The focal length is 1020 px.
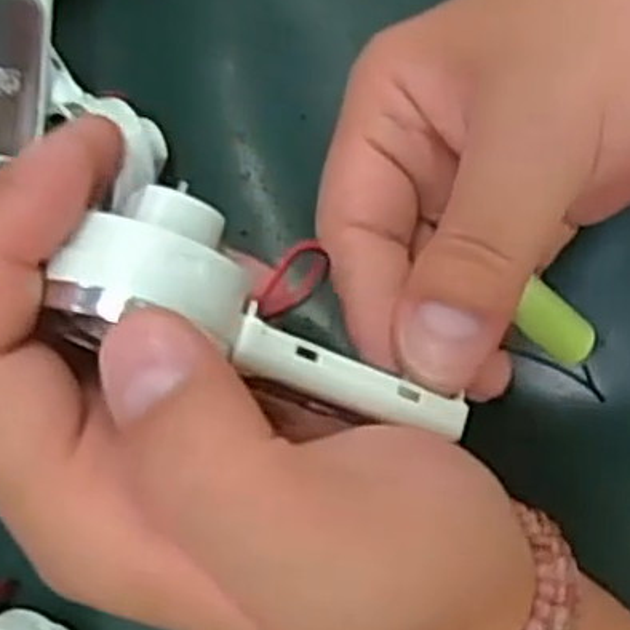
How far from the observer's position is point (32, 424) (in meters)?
0.180

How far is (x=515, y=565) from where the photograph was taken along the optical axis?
21.3 cm

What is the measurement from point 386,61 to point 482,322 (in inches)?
2.74

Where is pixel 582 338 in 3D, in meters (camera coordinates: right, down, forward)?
(0.073, 0.006, 0.277)

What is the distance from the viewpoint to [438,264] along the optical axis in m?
0.221

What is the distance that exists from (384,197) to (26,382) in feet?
0.318

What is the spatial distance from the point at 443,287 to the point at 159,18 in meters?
0.186

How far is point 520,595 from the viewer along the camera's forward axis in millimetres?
211

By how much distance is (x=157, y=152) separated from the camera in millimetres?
327

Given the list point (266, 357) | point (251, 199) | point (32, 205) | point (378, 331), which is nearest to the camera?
point (32, 205)

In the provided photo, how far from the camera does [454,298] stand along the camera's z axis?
8.60 inches

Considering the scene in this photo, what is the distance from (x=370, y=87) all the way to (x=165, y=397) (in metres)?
0.109

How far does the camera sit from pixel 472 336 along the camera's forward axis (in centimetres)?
21.9

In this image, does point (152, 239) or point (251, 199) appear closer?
point (152, 239)

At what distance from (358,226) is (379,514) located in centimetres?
8.9

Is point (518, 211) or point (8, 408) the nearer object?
point (8, 408)

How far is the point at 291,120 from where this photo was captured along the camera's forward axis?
0.341m

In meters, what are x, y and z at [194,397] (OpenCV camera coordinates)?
(-0.019, 0.013, 0.164)

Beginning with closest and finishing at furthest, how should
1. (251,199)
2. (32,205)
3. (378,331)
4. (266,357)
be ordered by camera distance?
(32,205)
(266,357)
(378,331)
(251,199)

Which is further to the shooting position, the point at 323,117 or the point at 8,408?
the point at 323,117

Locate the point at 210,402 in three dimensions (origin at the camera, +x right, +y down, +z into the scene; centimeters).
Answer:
(-1.7, 1.4, 16.4)

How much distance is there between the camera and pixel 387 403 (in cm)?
21.3

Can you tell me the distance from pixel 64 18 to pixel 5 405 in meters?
0.209
